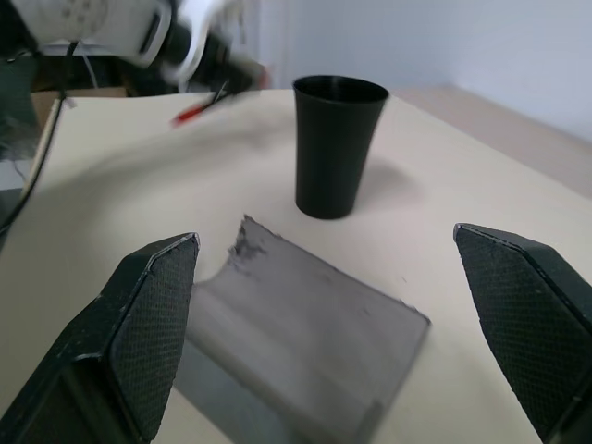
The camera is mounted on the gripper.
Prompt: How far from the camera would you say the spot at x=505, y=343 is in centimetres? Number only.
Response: 7.8

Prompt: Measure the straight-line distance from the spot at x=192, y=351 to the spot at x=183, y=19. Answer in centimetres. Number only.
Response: 28.7

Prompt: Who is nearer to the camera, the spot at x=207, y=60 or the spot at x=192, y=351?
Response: spot at x=192, y=351

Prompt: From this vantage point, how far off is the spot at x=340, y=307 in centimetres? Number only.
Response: 25.1

